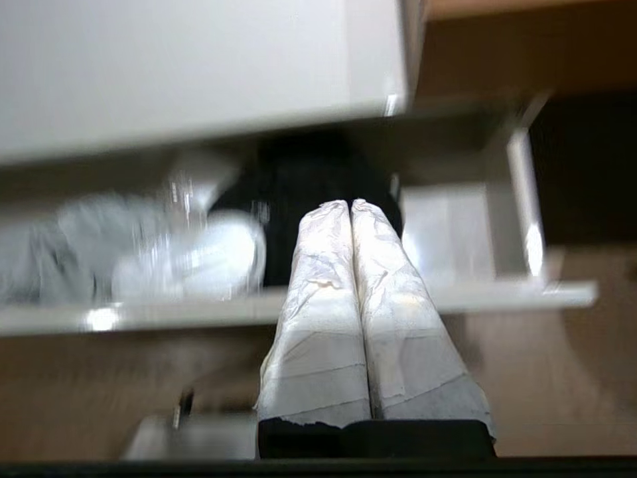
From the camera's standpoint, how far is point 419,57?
1.308ft

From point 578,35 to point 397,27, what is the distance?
19.5 centimetres

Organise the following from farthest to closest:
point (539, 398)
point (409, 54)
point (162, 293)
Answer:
1. point (539, 398)
2. point (162, 293)
3. point (409, 54)

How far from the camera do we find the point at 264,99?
501 mm

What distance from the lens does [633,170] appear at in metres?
0.987

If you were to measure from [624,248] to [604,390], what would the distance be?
0.315 meters

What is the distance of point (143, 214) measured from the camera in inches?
27.10

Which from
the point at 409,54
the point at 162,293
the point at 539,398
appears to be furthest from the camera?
the point at 539,398

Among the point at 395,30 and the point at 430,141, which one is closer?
the point at 395,30

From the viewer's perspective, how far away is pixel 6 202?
0.775 metres

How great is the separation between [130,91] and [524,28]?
0.444m

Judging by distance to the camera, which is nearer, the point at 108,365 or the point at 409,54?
the point at 409,54

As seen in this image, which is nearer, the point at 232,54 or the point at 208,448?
the point at 232,54

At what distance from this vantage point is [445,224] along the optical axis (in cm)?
65.1

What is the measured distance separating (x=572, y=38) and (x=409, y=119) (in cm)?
32.5

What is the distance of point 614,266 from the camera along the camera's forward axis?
95.3 cm

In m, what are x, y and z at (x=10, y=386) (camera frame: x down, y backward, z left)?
(0.393, -1.112, 0.824)

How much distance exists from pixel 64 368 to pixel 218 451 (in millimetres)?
601

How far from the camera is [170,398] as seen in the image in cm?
104.7

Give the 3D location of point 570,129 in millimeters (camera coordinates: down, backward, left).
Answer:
(-263, -1028, -606)

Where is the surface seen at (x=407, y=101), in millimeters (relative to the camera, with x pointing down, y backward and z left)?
(-153, -478, -98)

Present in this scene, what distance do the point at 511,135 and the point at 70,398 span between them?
117.4 cm

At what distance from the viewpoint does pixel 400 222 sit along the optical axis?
1.862ft
